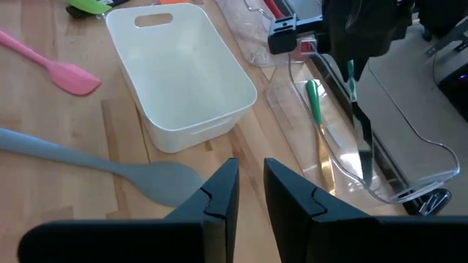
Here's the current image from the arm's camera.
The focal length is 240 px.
<question>Should someone push the pink spatula at 72,79 rightward, as the camera sees it, to bring it within the gripper's reach?</question>
<answer>yes</answer>
<question>A person facing the same way as the camera: which side of the grey spatula at 168,181 is the pink spatula at 72,79 on for them, left or right?</question>
<answer>left</answer>
<question>Treated as a south-up map, would the grey spatula at 168,181 lie to the north of the pink spatula at 72,79?</question>
<answer>yes</answer>
<question>Taking image rows numbered from the top, is the row of the pink spatula at 72,79 minus the row of the grey spatula at 168,181 positive or negative?</question>
<answer>negative</answer>
